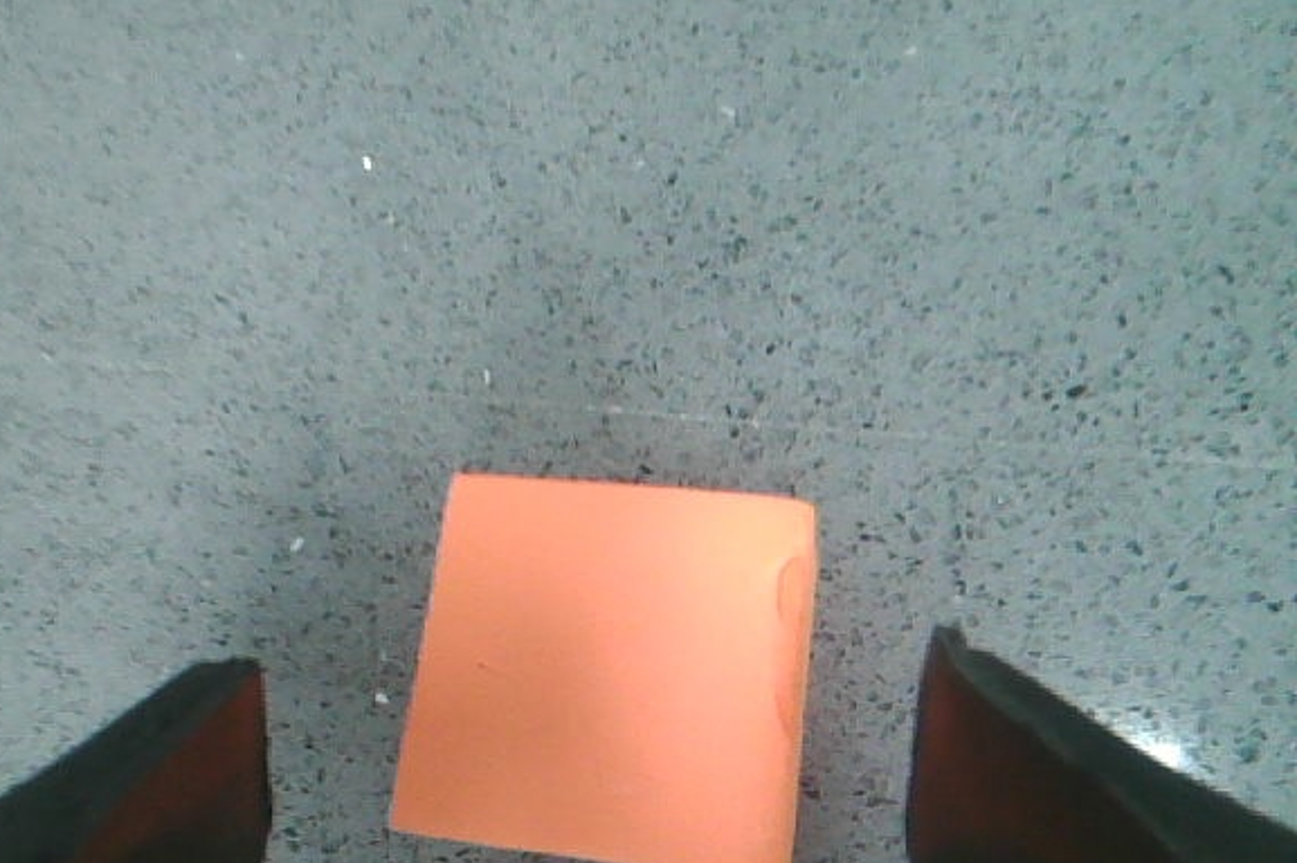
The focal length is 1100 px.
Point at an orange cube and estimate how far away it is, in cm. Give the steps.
Pixel: (610, 691)
Endpoints: (422, 638), (802, 697)
Size in pixels = sqrt((802 - 422)^2 + (697 - 638)^2) = 385 px
Physical size: about 6.2 cm
Distance from the camera = focal length * physical size / size in pixels = 1100 * 6.2 / 385 = 17.7 cm
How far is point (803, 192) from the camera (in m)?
0.256
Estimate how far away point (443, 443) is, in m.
0.256
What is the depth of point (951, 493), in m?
0.231
